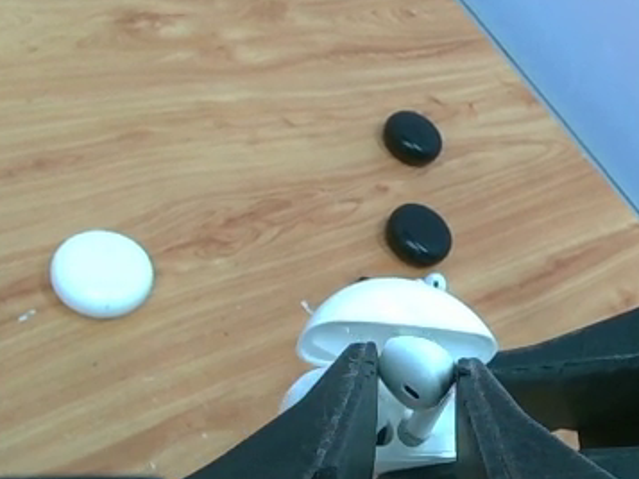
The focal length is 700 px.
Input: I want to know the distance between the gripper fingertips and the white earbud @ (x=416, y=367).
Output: Approximately 0.007m.
